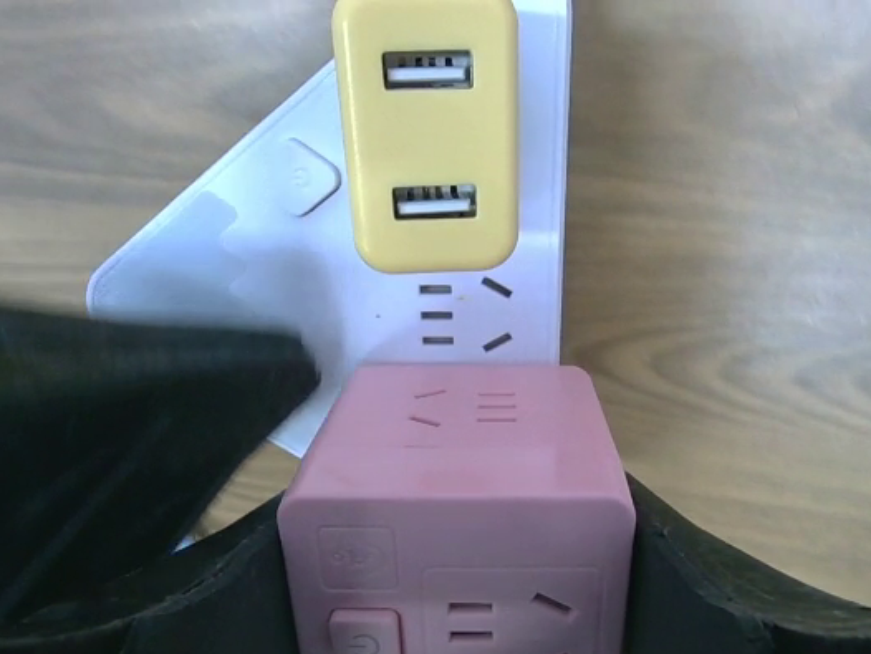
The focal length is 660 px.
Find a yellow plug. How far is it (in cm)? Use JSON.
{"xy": [426, 67], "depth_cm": 9.0}
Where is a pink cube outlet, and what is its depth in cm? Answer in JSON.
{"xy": [456, 517], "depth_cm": 10.3}
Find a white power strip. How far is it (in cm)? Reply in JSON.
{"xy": [252, 247], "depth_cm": 14.7}
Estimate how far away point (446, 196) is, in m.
0.096
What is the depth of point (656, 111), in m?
0.157
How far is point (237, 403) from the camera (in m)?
0.135
